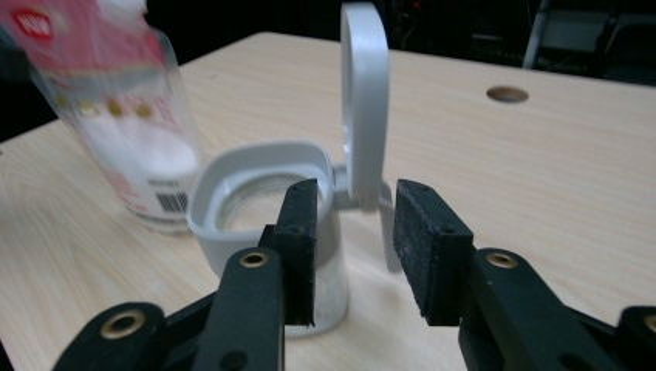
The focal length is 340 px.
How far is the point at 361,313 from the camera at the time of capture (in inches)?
8.83

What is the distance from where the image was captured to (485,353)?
0.067 metres

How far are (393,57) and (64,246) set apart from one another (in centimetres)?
50.7

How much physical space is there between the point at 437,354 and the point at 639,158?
0.914ft

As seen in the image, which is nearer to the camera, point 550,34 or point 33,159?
point 33,159

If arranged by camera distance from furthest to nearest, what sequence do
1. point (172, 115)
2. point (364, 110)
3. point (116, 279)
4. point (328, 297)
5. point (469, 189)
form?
point (469, 189) → point (116, 279) → point (172, 115) → point (328, 297) → point (364, 110)

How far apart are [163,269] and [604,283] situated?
320mm

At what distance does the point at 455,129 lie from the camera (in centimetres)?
37.8

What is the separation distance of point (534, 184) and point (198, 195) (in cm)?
28.0

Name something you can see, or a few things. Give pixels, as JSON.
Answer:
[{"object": "container", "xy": [256, 209]}]

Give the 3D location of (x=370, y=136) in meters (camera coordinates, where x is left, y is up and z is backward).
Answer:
(-0.015, 0.017, -0.119)

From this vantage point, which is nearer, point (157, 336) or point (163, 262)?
point (157, 336)

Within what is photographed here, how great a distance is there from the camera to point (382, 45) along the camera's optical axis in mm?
111

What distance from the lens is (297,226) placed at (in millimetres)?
76

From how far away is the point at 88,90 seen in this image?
0.214 m

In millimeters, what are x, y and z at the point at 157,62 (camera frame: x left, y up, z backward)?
(109, 79, -215)

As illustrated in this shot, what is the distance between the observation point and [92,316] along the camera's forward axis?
0.245 m

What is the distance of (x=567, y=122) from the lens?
364 mm
